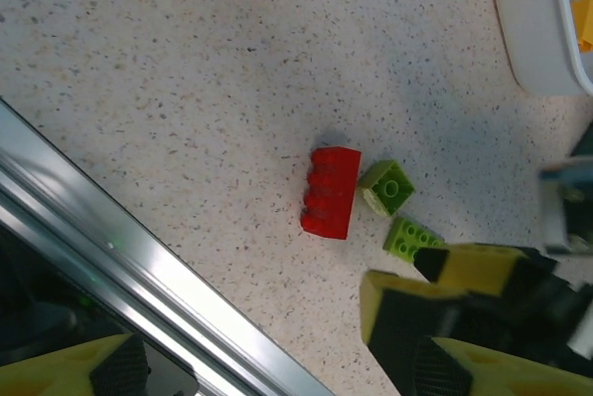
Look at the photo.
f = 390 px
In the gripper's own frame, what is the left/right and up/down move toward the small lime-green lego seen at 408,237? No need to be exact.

right by 11 cm; down by 9 cm

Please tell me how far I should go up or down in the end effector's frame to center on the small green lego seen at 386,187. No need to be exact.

down by 5 cm

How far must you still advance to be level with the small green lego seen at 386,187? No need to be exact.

22 cm

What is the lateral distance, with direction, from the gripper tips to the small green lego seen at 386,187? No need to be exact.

right by 8 cm

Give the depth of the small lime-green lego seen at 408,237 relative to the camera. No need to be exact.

32 cm

